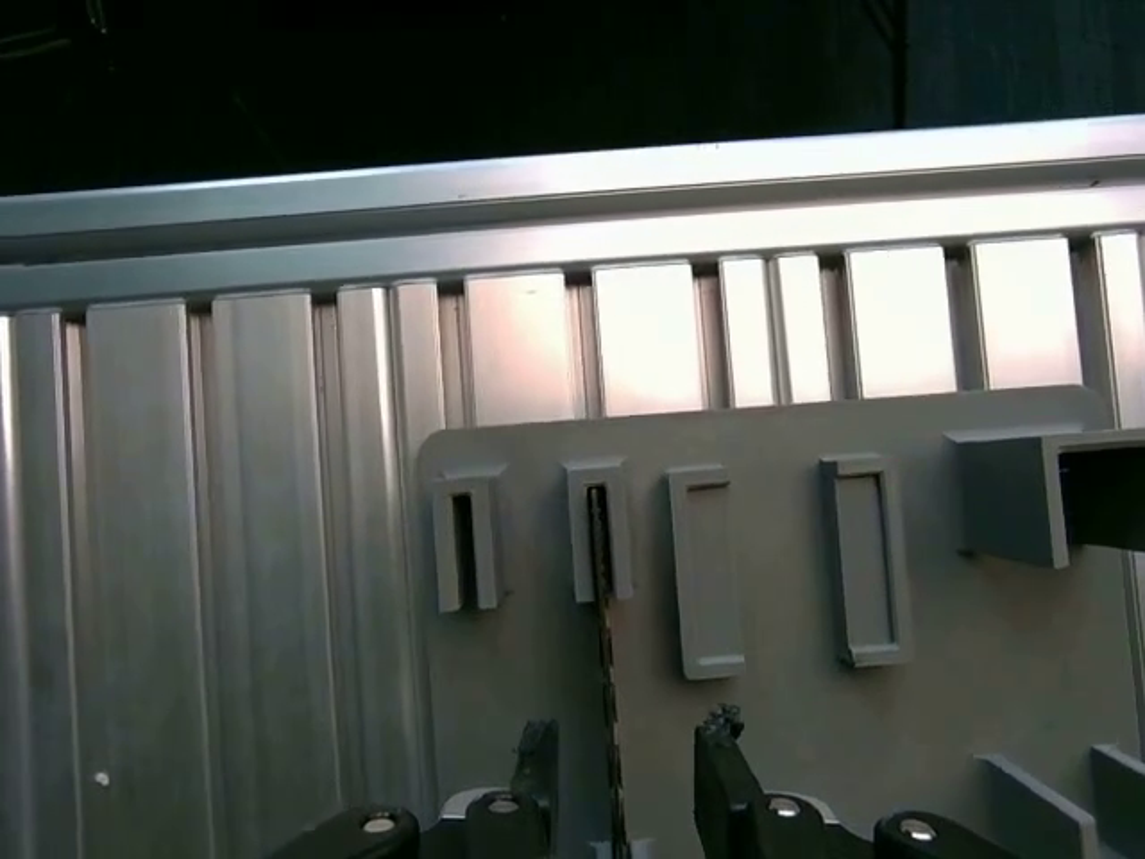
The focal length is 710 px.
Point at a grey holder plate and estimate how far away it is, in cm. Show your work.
Pixel: (809, 595)
Opposite edges: (430, 654), (1126, 604)
Span in pixels = sqrt((1126 - 430)^2 + (654 - 604)^2) = 698 px
Physical span: about 20.8 cm
Depth = focal length * physical span / span in pixels = 710 * 20.8 / 698 = 21.2 cm
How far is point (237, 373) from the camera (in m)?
0.217
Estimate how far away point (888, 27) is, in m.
0.945
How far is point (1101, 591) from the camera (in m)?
0.210
